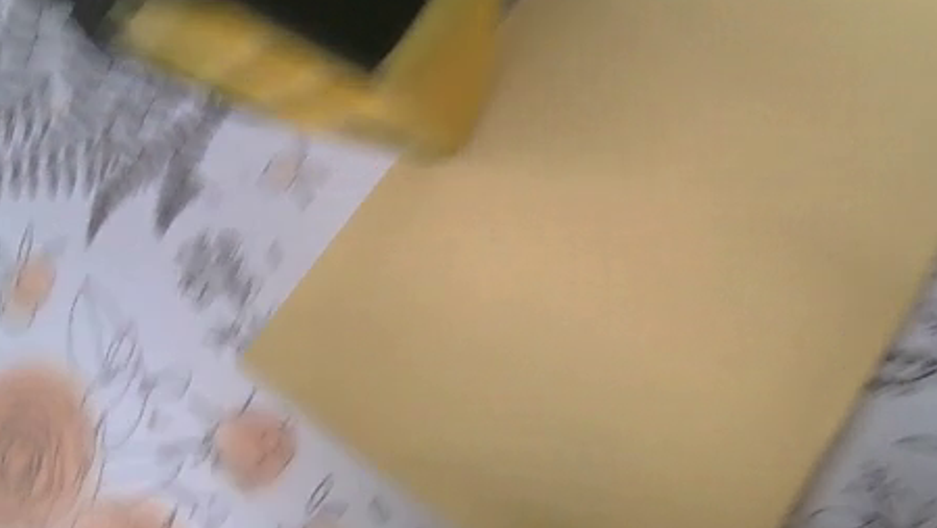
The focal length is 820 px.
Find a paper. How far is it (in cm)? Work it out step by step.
Pixel: (599, 332)
Endpoints: (512, 15), (910, 302)
Size in the image = √((910 − 512)² + (302 − 15)²) = 491 px
Actual size ≈ 11.0 cm
Depth = focal length × actual size ÷ size in the image = 820 × 11.0 ÷ 491 = 18.4 cm
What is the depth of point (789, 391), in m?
0.163
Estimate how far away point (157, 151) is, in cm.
20.7
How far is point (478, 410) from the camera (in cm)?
17.2
